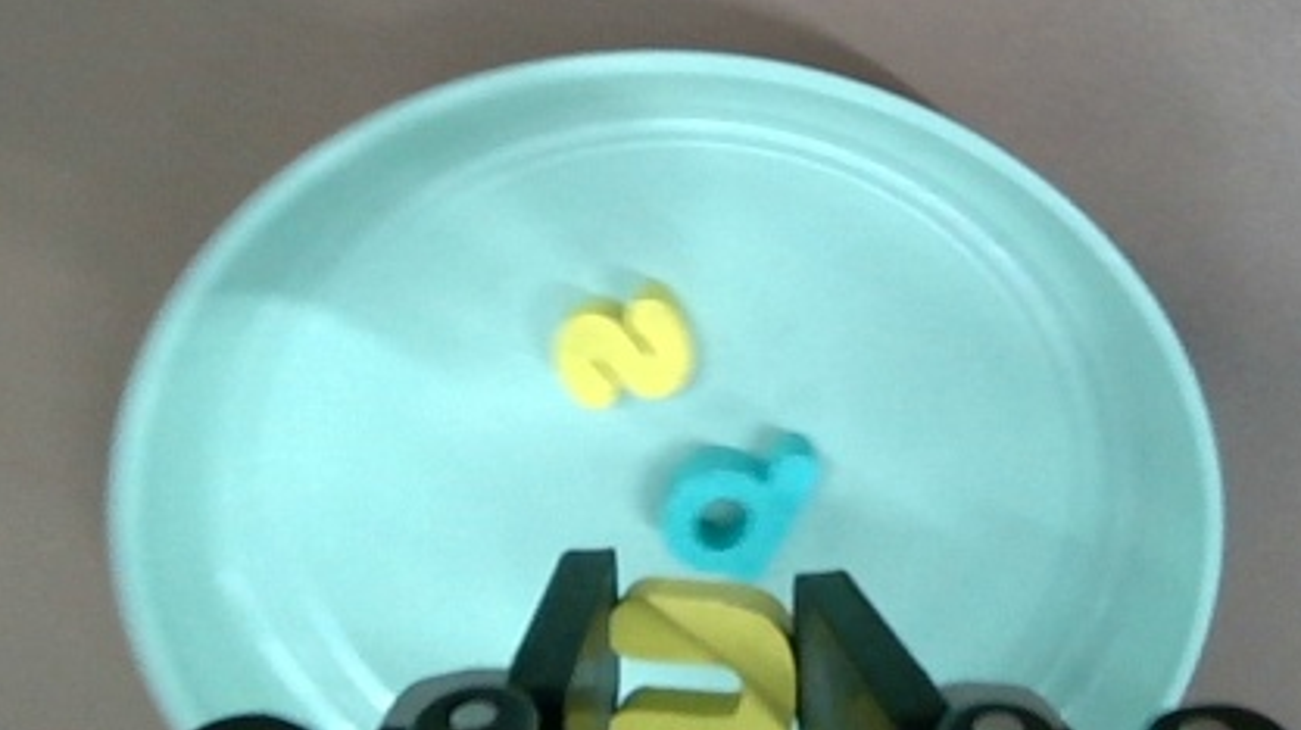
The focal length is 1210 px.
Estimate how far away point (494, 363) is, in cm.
22.7
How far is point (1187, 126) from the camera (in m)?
0.222
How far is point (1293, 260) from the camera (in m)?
0.231
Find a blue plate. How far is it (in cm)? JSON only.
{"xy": [354, 478], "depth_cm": 23.3}
